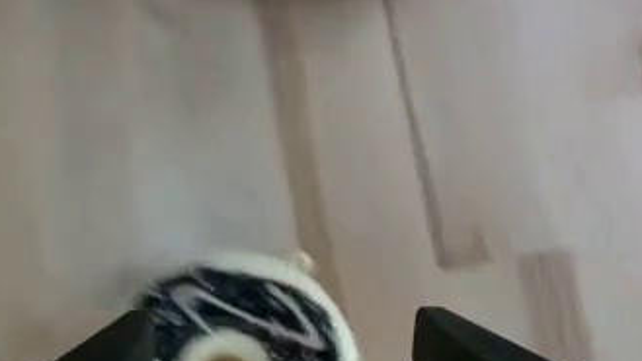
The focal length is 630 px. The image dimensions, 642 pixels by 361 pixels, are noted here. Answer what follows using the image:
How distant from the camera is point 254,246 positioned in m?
0.215

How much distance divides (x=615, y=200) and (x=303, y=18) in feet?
0.397

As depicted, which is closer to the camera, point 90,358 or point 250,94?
point 90,358

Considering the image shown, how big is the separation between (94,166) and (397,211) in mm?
106

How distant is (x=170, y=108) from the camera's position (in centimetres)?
22.1

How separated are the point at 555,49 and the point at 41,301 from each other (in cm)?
19.6

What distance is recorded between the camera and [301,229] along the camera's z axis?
21.7 centimetres

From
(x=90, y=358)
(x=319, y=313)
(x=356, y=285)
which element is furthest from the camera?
(x=356, y=285)

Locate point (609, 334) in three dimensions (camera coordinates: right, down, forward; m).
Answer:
(0.094, 0.051, 0.217)

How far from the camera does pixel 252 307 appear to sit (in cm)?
18.3

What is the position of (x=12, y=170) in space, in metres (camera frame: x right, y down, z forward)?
(-0.110, -0.004, 0.215)

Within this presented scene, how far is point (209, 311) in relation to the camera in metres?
0.183

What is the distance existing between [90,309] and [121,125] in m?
0.065

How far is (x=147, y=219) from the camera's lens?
21.5cm

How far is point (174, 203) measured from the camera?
8.51 inches

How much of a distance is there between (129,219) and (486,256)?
12.2 centimetres

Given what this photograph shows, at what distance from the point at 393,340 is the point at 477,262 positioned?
38 mm

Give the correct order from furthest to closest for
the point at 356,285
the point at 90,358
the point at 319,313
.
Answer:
the point at 356,285
the point at 319,313
the point at 90,358

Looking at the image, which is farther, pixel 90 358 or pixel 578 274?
pixel 578 274

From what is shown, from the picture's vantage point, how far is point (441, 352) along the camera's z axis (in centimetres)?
9.5

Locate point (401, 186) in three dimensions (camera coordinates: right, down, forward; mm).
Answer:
(26, 2, 221)

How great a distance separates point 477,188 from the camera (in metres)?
0.222

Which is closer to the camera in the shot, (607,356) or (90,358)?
(90,358)
